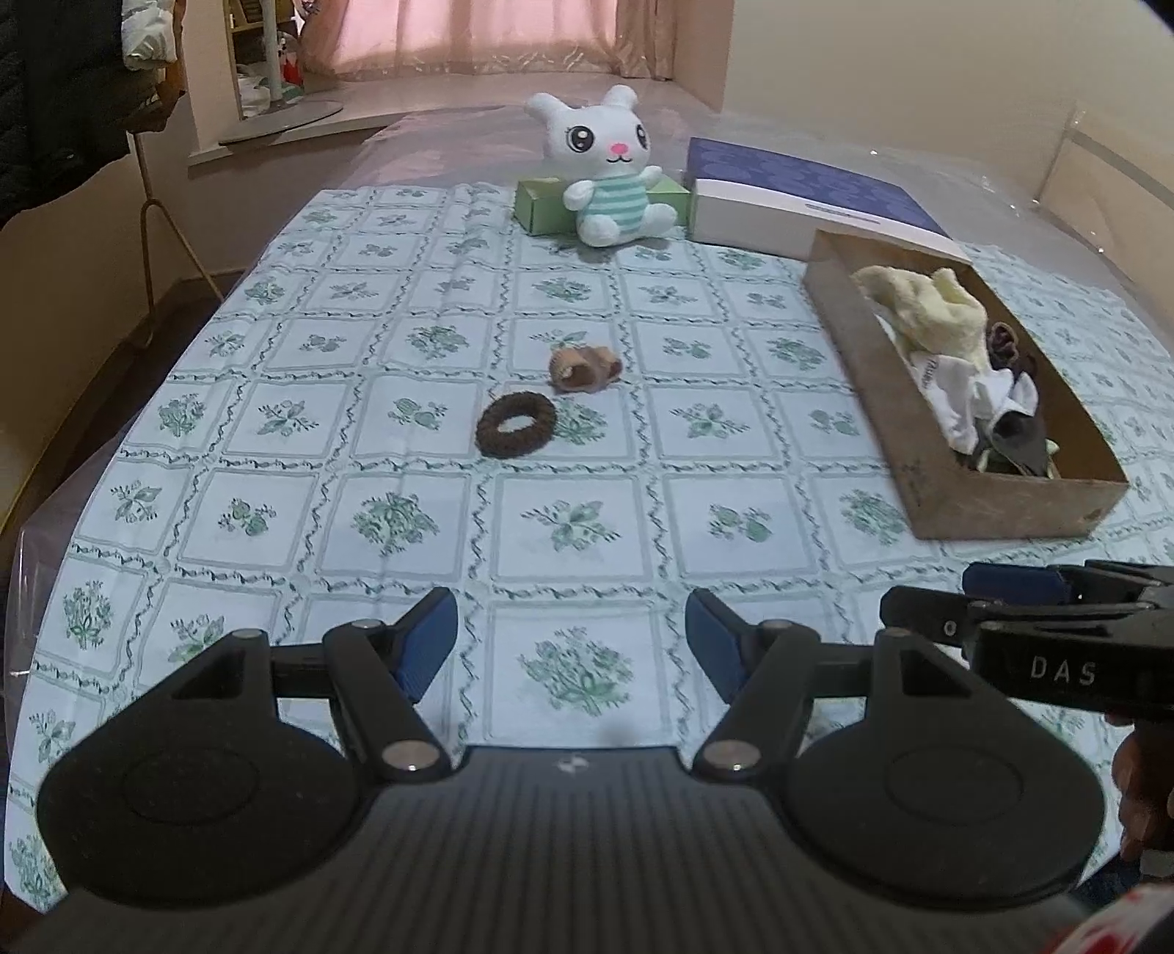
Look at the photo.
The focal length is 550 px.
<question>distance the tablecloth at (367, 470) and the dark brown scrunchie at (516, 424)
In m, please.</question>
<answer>0.100 meters</answer>
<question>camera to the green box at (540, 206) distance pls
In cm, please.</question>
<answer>53.6 centimeters</answer>
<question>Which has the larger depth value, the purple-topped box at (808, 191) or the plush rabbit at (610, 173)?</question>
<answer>the purple-topped box</answer>
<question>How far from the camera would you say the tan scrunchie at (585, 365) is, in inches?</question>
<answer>14.6 inches</answer>
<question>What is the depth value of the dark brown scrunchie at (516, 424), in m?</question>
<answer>0.355 meters</answer>
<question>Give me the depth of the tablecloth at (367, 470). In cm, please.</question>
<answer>32.2 centimeters</answer>
